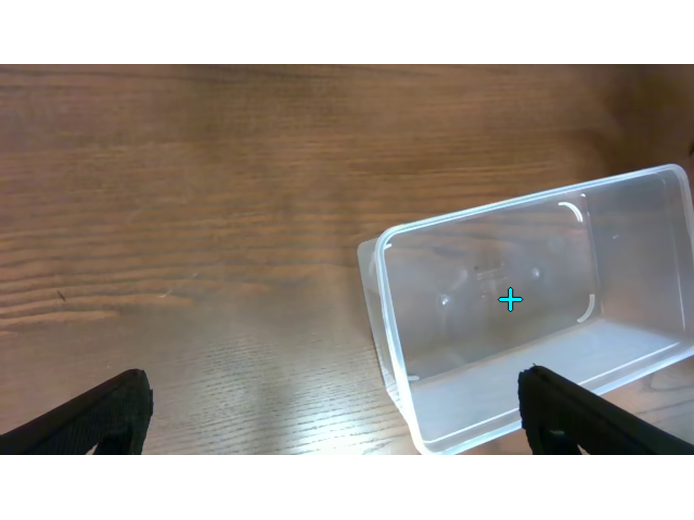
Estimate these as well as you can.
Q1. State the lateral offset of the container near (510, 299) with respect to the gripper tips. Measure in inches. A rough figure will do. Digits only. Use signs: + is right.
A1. +7

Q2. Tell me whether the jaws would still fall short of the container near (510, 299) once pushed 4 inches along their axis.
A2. Yes.

